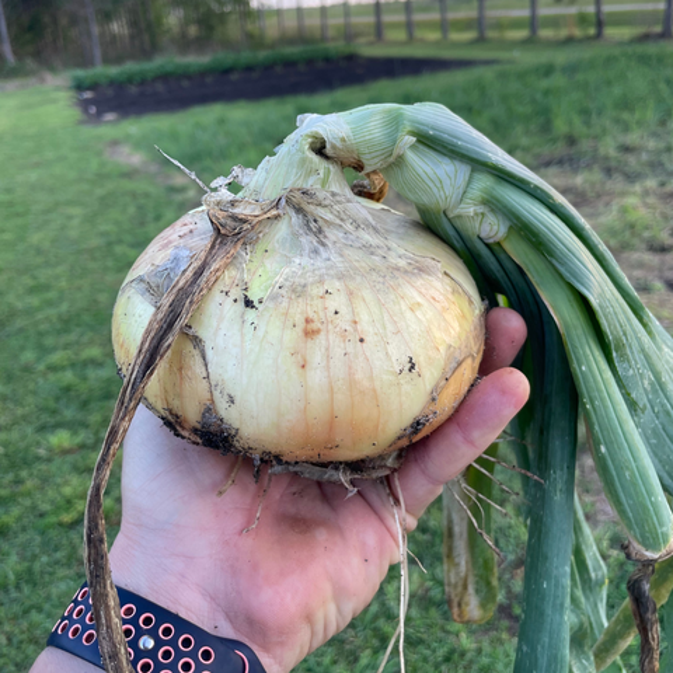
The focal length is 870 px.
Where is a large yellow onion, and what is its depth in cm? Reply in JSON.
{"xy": [311, 332], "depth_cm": 32.9}
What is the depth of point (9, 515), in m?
0.42
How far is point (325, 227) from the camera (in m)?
0.34
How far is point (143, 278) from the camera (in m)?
0.34
